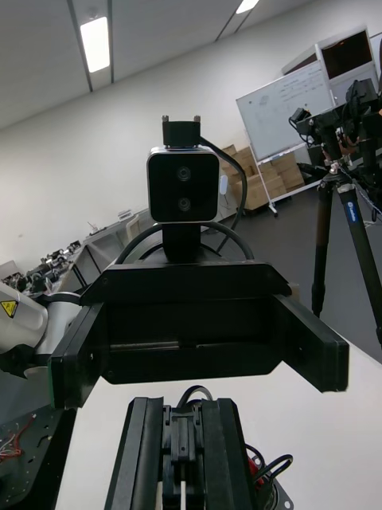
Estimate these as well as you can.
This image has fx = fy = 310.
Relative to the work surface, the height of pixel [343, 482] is 0.0 centimeters.
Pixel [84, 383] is 46.7 centimeters above the work surface.
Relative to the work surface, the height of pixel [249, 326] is 43.1 centimeters.
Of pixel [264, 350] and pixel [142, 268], pixel [264, 350] is lower.
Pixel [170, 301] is 46.3 centimeters above the work surface.
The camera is 53.0 centimeters above the work surface.
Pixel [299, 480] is 0.0 centimeters above the work surface.
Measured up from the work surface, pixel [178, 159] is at 52.7 centimeters.
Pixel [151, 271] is 48.1 centimeters above the work surface.
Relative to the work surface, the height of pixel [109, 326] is 46.4 centimeters.
